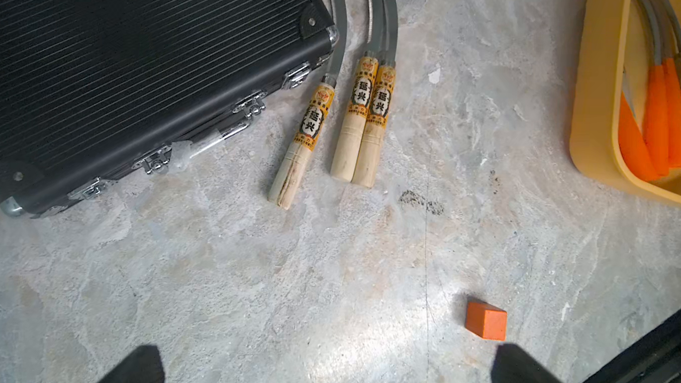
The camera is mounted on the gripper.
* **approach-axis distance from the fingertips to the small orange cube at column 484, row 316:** 0.195 m
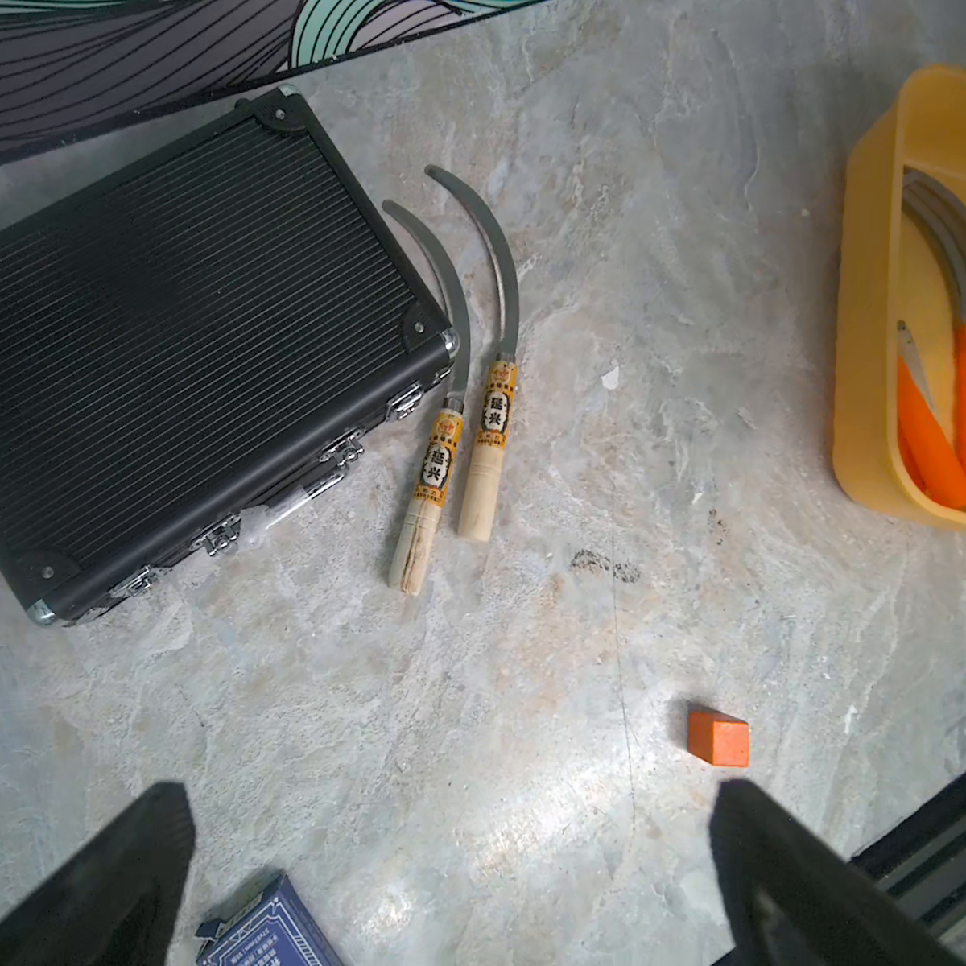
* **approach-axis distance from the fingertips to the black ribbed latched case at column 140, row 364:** 0.260 m
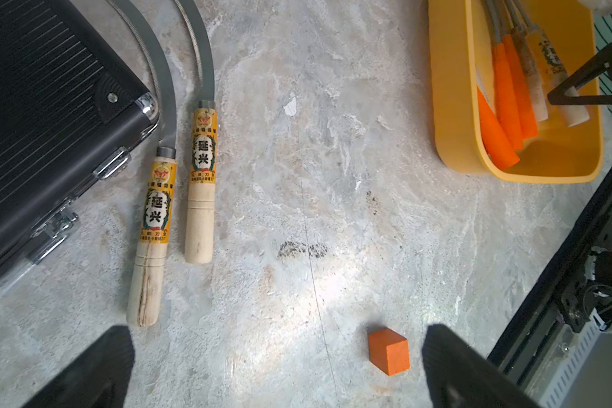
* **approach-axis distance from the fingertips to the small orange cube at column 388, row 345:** 0.140 m
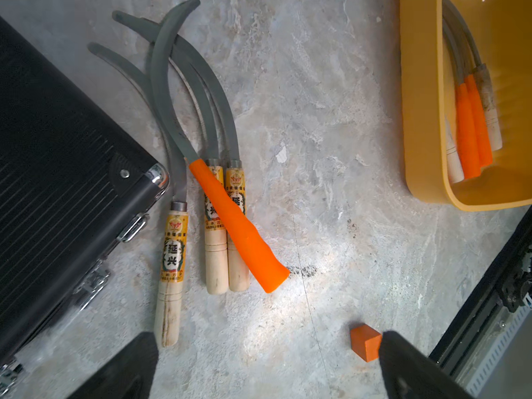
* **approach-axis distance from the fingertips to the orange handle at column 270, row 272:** 0.118 m
